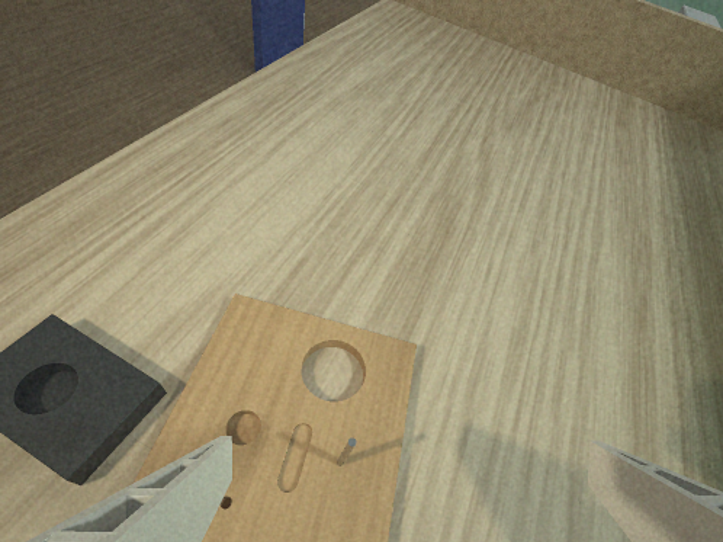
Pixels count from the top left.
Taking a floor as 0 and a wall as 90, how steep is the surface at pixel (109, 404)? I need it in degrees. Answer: 0°
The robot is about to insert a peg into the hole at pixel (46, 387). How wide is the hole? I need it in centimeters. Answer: 3.0 cm
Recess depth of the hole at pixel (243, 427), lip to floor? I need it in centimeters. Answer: 0.8 cm
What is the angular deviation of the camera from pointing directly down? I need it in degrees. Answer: 39°
